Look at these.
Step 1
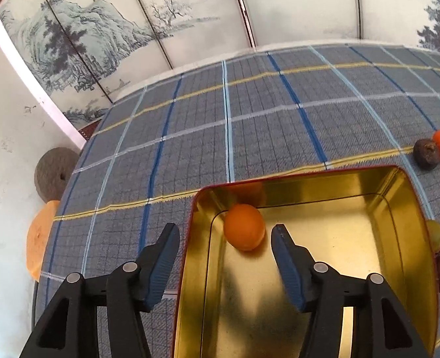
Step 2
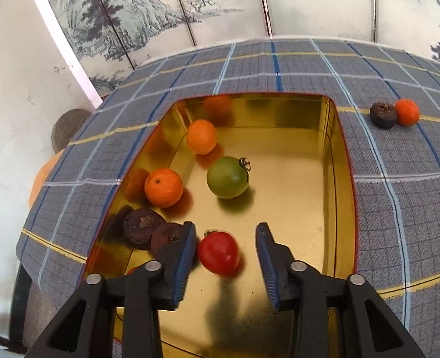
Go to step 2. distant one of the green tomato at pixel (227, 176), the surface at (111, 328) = green tomato at pixel (227, 176)
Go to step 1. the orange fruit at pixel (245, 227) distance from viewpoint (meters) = 0.15
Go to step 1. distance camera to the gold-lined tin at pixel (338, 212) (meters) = 0.16
